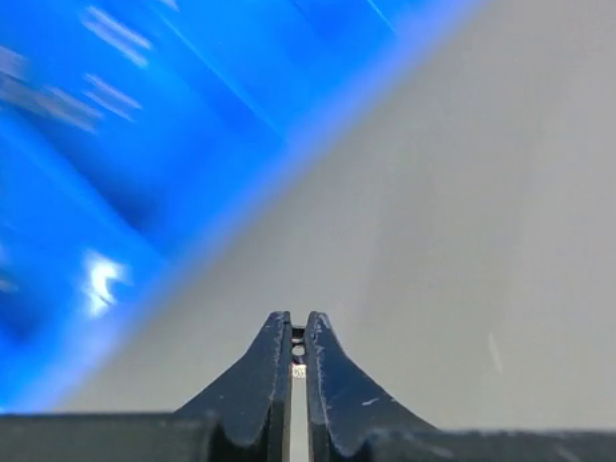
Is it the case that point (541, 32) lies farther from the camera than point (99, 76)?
yes
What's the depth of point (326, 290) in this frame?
31.3 centimetres
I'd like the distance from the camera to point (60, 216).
27.3 centimetres
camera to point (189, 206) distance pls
29.1 centimetres
